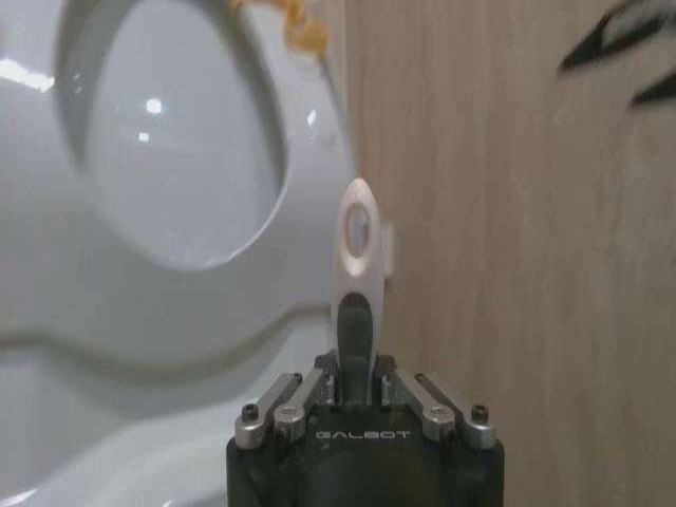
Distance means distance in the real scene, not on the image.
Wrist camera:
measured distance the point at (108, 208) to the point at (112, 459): 0.167 metres
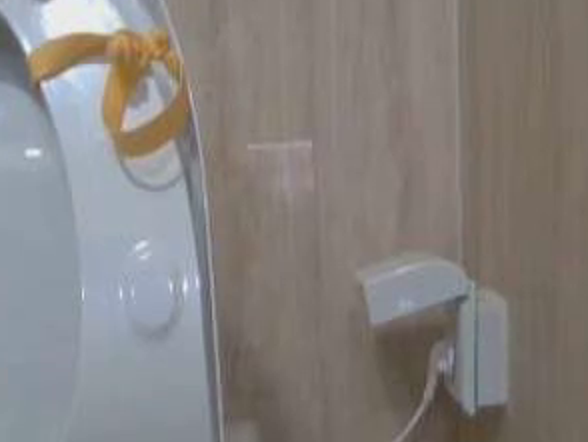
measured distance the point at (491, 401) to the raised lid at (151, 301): 0.404 metres
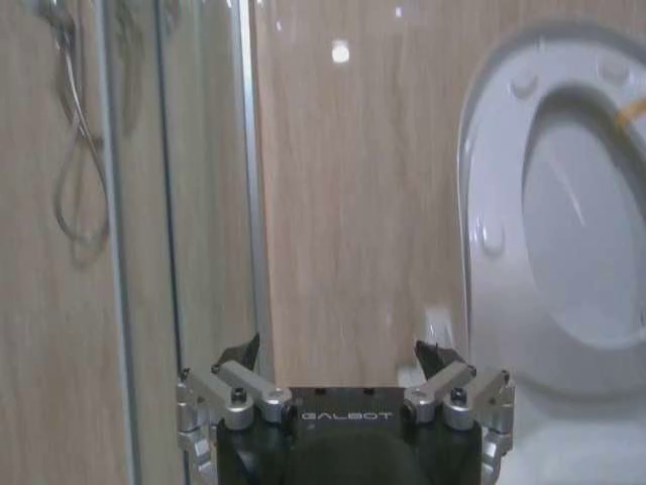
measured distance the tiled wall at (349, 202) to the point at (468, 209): 0.383 metres
